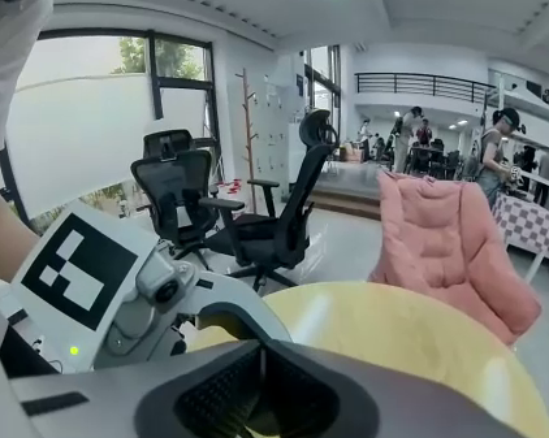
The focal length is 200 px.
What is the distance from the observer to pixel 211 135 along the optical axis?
2.889 m

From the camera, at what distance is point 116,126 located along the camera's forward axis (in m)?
1.745

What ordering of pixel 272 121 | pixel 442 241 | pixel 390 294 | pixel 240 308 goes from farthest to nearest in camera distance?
1. pixel 272 121
2. pixel 442 241
3. pixel 390 294
4. pixel 240 308

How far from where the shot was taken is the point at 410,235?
2.661ft

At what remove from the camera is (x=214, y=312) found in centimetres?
13.5

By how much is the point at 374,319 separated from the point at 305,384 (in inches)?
11.88

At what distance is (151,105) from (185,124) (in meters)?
0.565

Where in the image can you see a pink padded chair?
[450, 242]

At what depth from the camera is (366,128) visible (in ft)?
16.696

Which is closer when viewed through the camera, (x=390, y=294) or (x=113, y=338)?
(x=113, y=338)

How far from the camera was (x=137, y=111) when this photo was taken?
1902mm

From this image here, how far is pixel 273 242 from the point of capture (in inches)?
41.09

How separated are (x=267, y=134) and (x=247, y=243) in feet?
7.094

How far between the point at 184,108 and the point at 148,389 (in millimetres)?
3155

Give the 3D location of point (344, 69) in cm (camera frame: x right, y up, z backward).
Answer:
(202.0, 438.8, -492.3)

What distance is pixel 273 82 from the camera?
2.729 metres

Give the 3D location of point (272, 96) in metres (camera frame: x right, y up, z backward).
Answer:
(-0.017, 1.842, -2.744)

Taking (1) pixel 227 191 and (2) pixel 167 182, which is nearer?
(2) pixel 167 182
